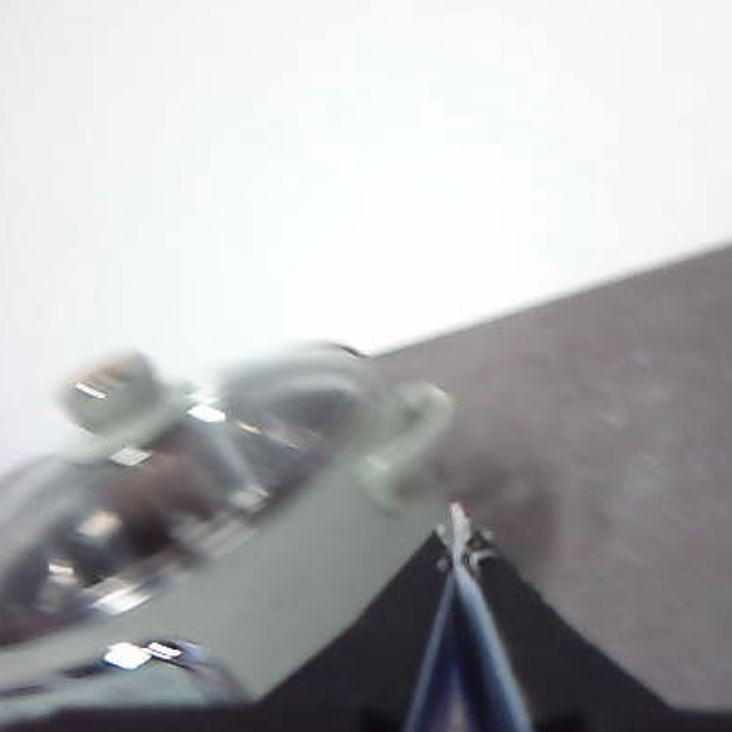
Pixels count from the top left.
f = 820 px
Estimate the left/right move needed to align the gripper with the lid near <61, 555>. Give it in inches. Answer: 8.5 in to the left
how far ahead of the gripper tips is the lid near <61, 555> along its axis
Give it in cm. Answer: 27.5 cm
